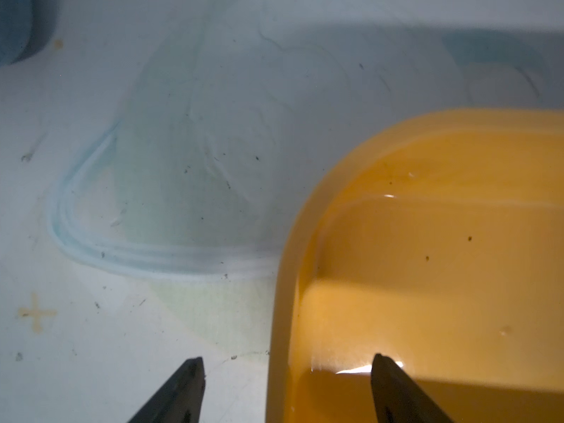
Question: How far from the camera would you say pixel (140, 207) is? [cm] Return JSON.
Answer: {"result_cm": 13.4}

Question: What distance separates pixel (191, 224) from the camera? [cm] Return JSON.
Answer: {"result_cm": 13.3}

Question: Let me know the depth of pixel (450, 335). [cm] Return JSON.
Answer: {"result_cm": 12.3}

